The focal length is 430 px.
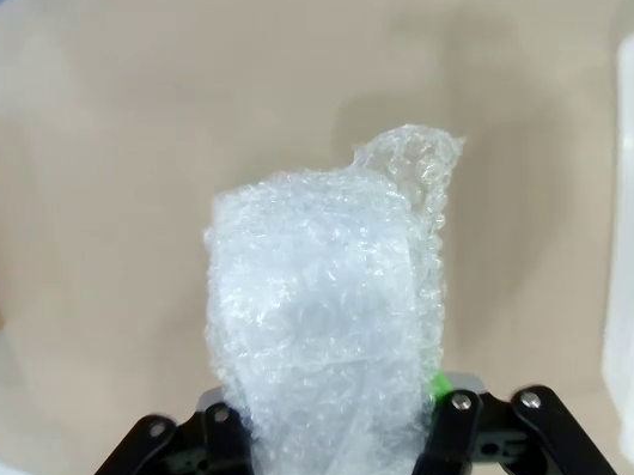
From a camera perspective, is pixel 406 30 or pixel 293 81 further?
pixel 293 81

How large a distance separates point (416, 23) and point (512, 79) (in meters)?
0.07

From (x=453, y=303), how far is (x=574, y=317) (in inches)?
4.15

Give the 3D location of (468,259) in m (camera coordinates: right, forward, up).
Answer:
(0.110, 0.303, -0.016)

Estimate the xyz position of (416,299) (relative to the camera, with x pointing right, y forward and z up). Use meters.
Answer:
(0.024, 0.101, -0.015)

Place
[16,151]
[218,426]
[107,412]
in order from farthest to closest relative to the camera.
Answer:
1. [107,412]
2. [16,151]
3. [218,426]

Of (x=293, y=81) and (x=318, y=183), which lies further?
(x=293, y=81)

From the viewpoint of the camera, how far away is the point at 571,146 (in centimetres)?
26.7

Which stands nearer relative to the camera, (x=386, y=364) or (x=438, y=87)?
(x=386, y=364)

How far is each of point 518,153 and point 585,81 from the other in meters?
0.07

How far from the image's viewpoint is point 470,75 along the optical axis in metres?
0.27

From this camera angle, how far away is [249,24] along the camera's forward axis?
0.902 feet

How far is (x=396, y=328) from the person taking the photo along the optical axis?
10.0cm

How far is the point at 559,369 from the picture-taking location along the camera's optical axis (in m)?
0.32

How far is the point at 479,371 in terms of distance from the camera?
32.8cm

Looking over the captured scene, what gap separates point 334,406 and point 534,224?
9.73 inches

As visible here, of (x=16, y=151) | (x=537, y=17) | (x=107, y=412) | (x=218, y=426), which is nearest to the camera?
(x=218, y=426)

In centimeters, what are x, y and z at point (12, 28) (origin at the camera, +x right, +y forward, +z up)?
(-28.3, 29.6, 19.0)

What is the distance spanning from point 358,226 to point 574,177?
24.9cm

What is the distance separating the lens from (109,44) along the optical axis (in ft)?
0.95

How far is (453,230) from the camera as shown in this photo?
298 mm

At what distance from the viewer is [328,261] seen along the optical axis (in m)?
0.10

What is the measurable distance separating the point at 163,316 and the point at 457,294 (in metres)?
0.24
